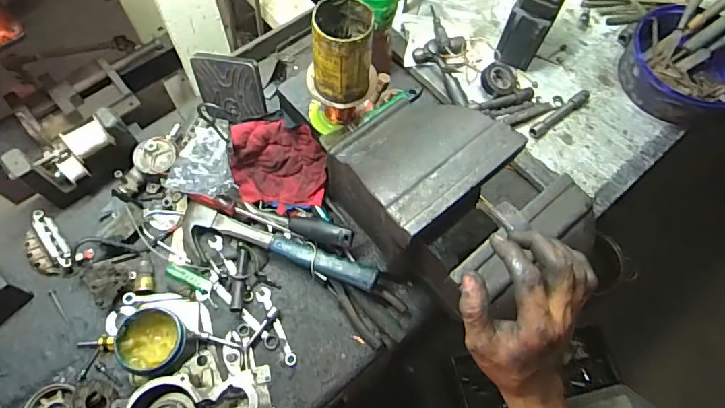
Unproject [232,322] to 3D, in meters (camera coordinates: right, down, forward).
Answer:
(-0.204, 0.186, 0.739)

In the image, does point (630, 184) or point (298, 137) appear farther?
point (630, 184)

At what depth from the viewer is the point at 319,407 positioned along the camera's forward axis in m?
0.701

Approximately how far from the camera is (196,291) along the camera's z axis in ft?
2.469

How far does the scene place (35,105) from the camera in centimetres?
100.5

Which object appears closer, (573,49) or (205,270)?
(205,270)

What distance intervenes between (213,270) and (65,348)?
24.2cm

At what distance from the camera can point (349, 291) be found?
0.748m

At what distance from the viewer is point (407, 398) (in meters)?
1.586

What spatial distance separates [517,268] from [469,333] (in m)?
0.070

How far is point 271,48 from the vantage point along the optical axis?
3.052 ft

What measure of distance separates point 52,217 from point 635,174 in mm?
1016

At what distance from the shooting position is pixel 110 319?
737 mm

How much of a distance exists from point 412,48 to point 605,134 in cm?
40.6

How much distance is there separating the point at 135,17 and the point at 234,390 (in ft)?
3.197

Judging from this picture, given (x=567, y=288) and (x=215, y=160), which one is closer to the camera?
(x=567, y=288)

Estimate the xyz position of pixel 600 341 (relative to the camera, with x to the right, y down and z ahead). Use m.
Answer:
(0.727, 0.420, 1.435)

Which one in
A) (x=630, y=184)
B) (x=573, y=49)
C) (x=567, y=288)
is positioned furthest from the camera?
(x=573, y=49)

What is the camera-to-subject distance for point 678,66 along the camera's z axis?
2.993 ft

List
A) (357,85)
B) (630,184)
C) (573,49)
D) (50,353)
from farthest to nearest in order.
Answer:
(573,49) → (630,184) → (50,353) → (357,85)

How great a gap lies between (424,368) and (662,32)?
1168 millimetres

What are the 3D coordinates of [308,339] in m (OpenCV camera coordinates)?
(-0.085, 0.212, 0.733)

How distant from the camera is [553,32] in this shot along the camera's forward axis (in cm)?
98.3
